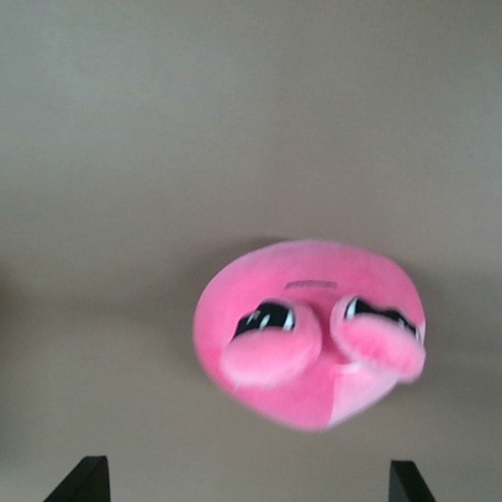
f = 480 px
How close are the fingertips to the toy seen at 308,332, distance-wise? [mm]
The separation between the fingertips and the toy seen at 308,332 measures 114 millimetres.
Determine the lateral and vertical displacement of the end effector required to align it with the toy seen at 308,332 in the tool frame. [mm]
To line the gripper up with the toy seen at 308,332 in its own frame, it should move 25 millimetres right and 28 millimetres up.
